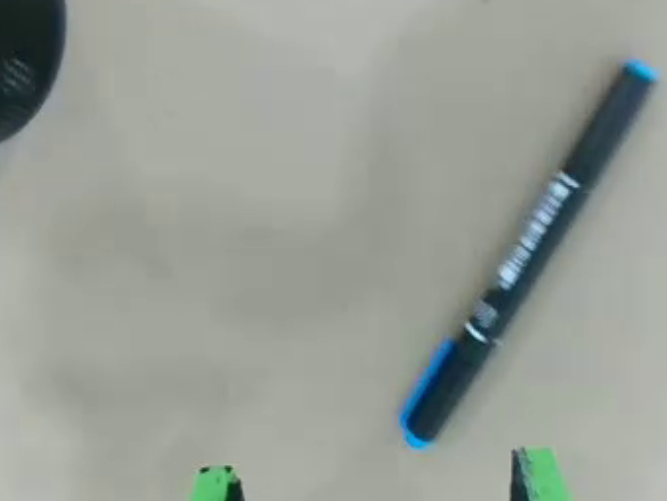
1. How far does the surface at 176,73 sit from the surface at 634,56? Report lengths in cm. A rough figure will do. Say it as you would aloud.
Twelve centimetres
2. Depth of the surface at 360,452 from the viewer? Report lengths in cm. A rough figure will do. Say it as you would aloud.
Twenty-three centimetres
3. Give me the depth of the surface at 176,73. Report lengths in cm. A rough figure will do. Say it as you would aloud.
Nineteen centimetres
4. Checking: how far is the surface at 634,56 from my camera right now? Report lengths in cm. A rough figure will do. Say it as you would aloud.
Seventeen centimetres
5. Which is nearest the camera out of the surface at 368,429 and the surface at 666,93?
The surface at 666,93
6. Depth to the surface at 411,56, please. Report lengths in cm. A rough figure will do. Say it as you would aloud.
Eighteen centimetres
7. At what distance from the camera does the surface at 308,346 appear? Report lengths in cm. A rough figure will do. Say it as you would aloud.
Twenty-two centimetres
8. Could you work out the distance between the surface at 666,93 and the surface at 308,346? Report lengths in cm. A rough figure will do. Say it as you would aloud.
Thirteen centimetres
